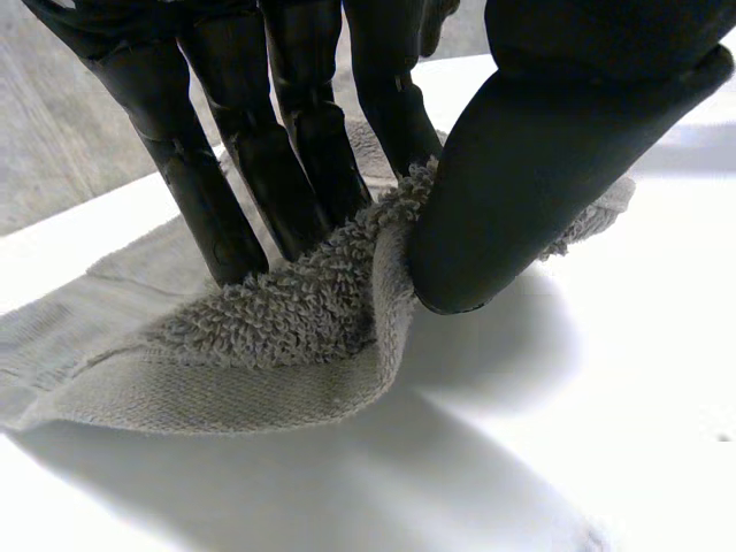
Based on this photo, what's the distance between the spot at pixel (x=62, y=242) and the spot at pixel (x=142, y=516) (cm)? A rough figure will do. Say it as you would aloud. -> Forty centimetres.
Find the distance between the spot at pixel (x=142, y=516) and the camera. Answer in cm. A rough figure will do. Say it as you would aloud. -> Fifteen centimetres.
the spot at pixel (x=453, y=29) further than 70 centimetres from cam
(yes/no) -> Yes.
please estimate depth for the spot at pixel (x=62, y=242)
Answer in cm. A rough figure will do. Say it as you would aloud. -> Forty-five centimetres.
